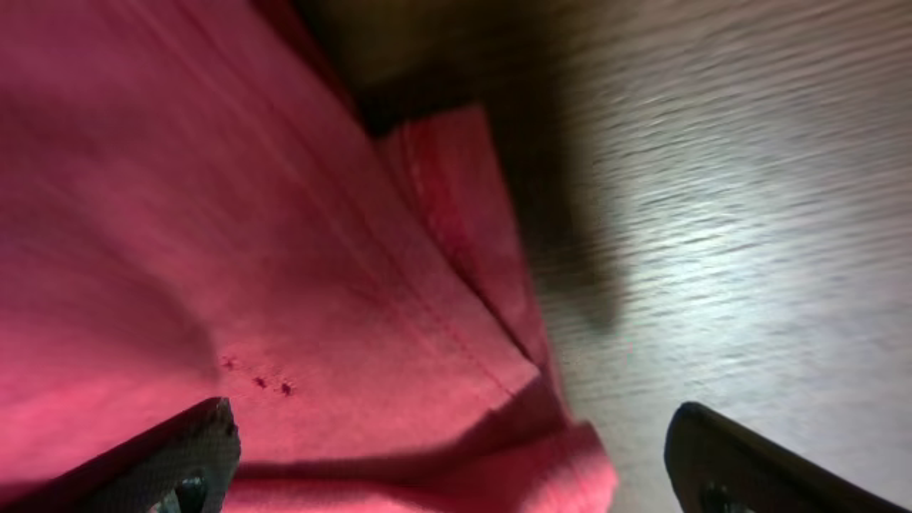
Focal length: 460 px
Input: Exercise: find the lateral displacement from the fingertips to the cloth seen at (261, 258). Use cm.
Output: Left by 3.8 cm.
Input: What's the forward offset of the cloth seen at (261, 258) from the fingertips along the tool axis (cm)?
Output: 1.1 cm.
